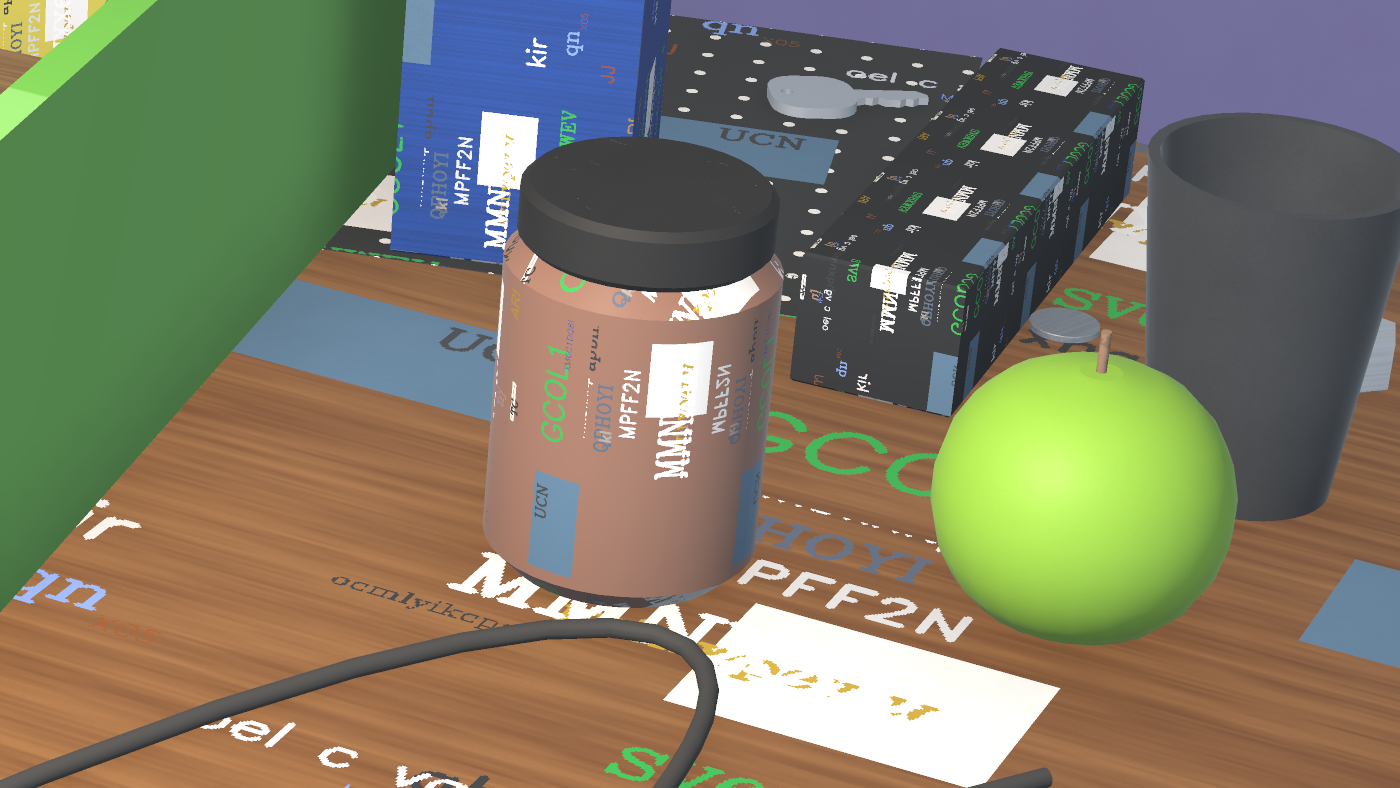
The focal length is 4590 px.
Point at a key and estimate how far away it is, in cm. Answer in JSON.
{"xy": [831, 97], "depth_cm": 138.4}
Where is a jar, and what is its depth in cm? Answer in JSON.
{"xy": [633, 371], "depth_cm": 105.1}
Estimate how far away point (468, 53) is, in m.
1.232
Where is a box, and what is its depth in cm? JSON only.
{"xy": [966, 232], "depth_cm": 121.3}
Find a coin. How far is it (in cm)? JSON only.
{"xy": [1064, 325], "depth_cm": 125.1}
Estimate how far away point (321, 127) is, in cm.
123.4
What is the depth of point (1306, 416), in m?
1.142
